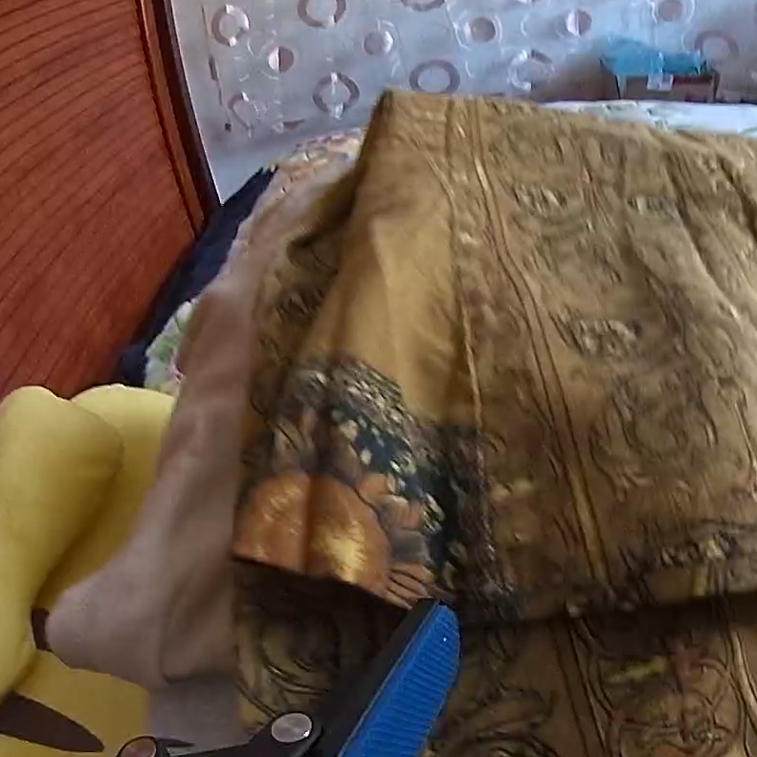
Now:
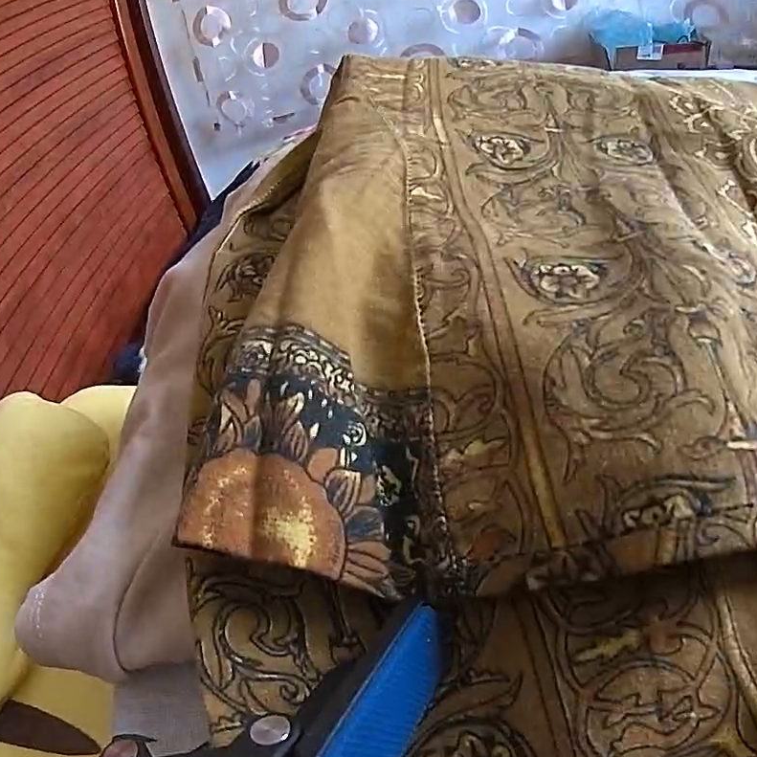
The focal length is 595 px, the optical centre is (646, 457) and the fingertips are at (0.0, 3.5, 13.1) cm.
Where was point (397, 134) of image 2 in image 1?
[443, 178]
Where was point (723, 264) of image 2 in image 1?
[746, 328]
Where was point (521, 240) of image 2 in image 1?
[561, 294]
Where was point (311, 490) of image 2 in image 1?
[361, 512]
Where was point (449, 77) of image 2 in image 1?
[488, 121]
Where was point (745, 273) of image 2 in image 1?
out of view
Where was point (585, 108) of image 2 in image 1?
[616, 163]
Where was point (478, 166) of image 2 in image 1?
[518, 216]
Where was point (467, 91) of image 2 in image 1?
[506, 138]
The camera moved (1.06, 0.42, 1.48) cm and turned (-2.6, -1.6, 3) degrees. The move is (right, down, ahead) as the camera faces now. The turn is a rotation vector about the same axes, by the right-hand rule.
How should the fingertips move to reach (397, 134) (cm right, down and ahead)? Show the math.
In image 1: (443, 178)
Lens distortion: too large to triangulate
Depth by eye ≈ 15.2 cm
Right of the camera ≈ -7.7 cm
Down from the camera ≈ -10.0 cm
Offset = (right, down, depth) - fingertips = (-7.7, -10.0, 15.2) - (0.0, 3.5, 13.1) = (-7.7, -13.5, 2.1) cm
Between the fingers? no
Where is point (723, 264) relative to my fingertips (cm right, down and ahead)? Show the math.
In image 1: (746, 328)
Lens distortion: small
With the camera's turn undone = (746, 328) rotated by (2.6, 1.6, -3) degrees = (757, 293)
Shift in x = 757 - 723 = 34 px
Pixels from centre = 757 - 646 = 111 px
Depth = (focal length * move right - pixels from centre * move ahead) / shift = (595 * 1.06 - 111 * 1.48) / 34 = (630.7 - 164.28) / 34 = 466.42 / 34 = 13.7 cm
Right of the camera ≈ 1.9 cm
Down from the camera ≈ -4.6 cm
Offset = (right, down, depth) - fingertips = (1.9, -4.6, 13.7) - (0.0, 3.5, 13.1) = (1.9, -8.1, 0.6) cm
Between the fingers? no
